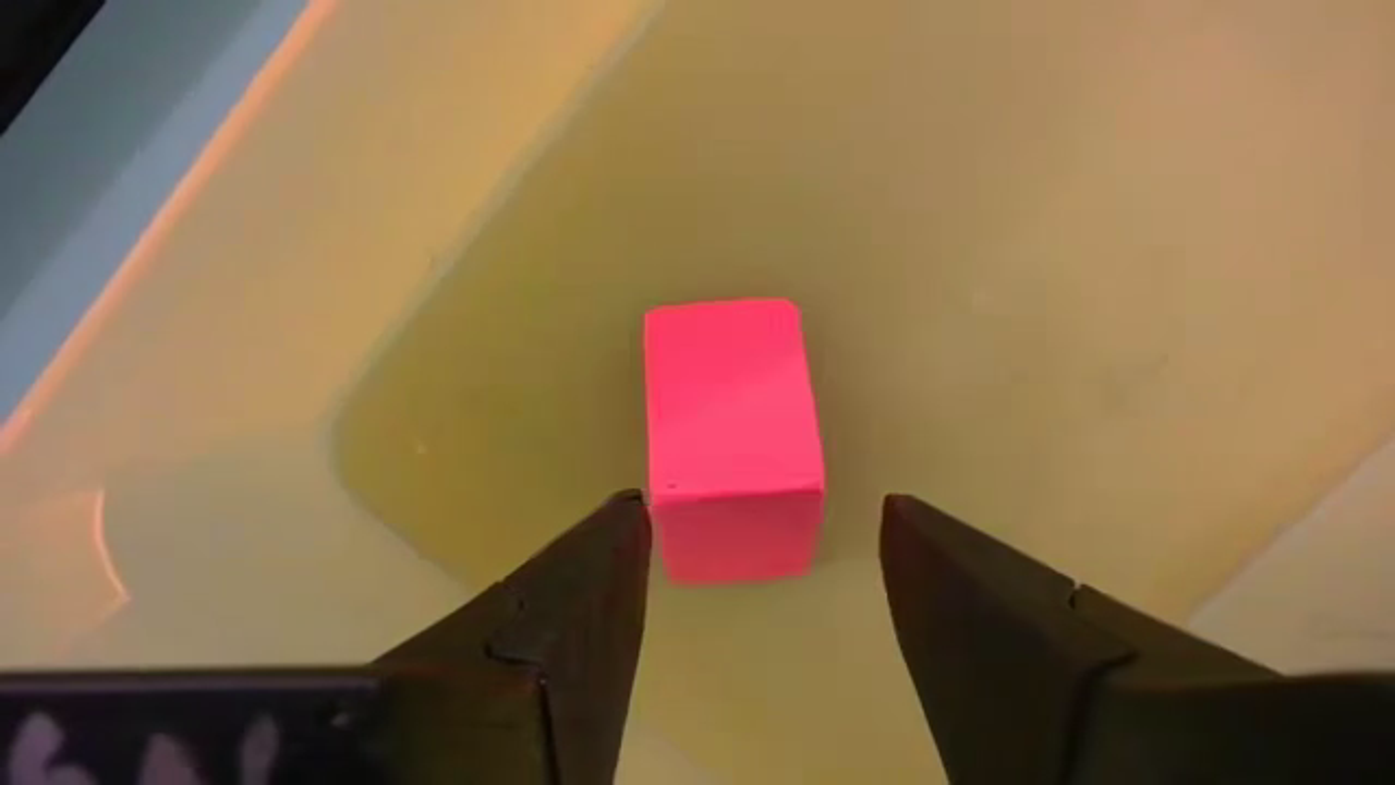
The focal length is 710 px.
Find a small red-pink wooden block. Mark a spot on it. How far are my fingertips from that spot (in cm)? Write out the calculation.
Where the fingertips would meet: at (769, 522), depth ≈ 11.0 cm
Small red-pink wooden block: at (733, 437), depth ≈ 11.6 cm
Forward = object depth - fingertip depth = 11.6 - 11.0 = 0.6 cm
Right of the fingertips ≈ -0.5 cm
Down from the fingertips ≈ -1.3 cm
Total distance = √(forward² + right² + down²) = √(0.6² + (-0.5)² + (-1.3)²) = 1.5 cm
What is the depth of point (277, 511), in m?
0.15
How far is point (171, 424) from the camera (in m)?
0.14
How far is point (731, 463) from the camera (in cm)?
11.4
